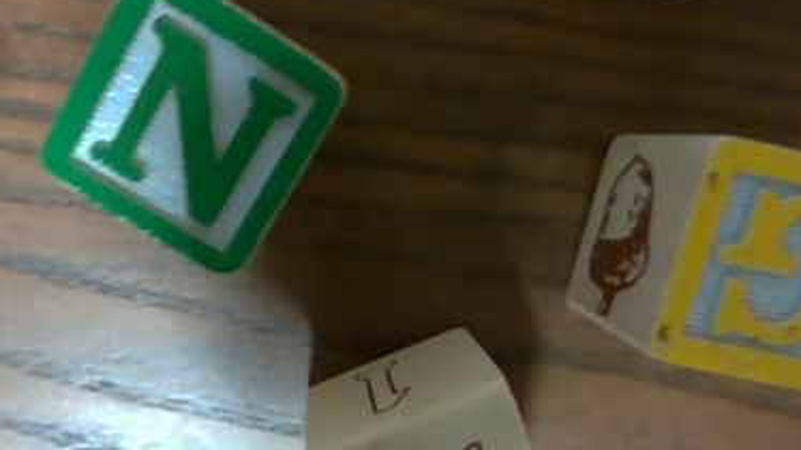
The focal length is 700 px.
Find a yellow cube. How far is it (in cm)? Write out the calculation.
Position in the image: (748, 245)
Edges: (722, 372), (770, 145)
Size in the image = √((770 - 722)² + (372 - 145)²) = 232 px
True size ≈ 3.0 cm
Depth = focal length · true size / size in the image = 700 · 3.0 / 232 = 9.1 cm
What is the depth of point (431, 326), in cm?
12.3
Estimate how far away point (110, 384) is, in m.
0.125
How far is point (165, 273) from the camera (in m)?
0.121
